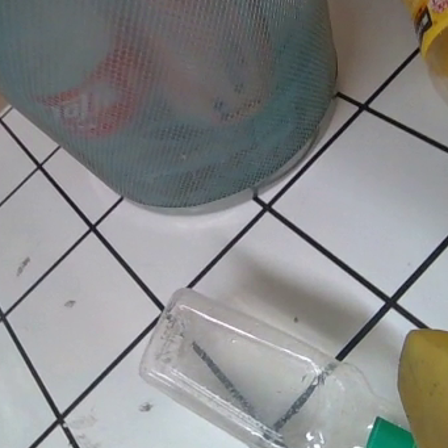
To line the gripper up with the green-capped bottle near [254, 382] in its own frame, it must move 175 millimetres down.
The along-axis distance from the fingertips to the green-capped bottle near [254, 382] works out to 149 millimetres.
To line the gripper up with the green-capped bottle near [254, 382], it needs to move 60 millimetres right.
